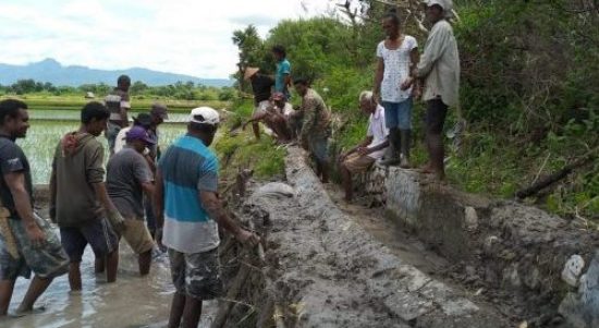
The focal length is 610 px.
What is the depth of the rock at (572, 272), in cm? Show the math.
Edges: (579, 254), (567, 284)
True size ≈ 17.9 cm
Apparent size = √((579 − 567)² + (284 − 254)²) = 32 px
Depth = focal length × true size / apparent size = 610 × 17.9 / 32 = 341.2 cm
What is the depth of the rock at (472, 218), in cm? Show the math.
Edges: (470, 206), (472, 230)
True size ≈ 20.1 cm
Apparent size = √((472 − 470)² + (230 − 206)²) = 24 px
Depth = focal length × true size / apparent size = 610 × 20.1 / 24 = 510.9 cm
